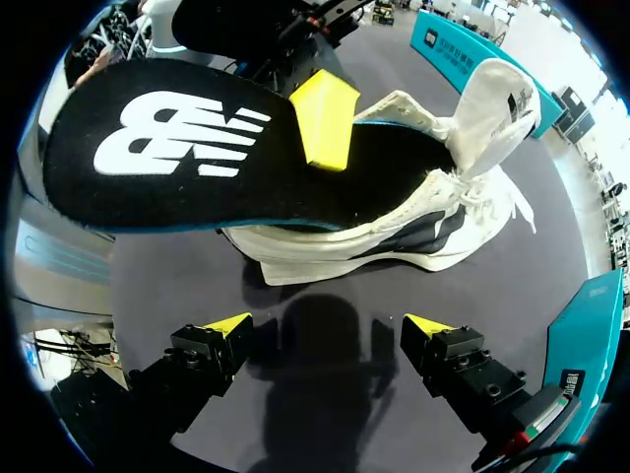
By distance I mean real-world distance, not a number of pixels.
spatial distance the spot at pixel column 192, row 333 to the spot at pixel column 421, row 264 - 0.183 m
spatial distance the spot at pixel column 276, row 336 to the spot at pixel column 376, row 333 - 0.090 m
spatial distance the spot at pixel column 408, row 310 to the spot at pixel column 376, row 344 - 0.043 m
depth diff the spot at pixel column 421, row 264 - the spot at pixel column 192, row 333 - 0.116 m
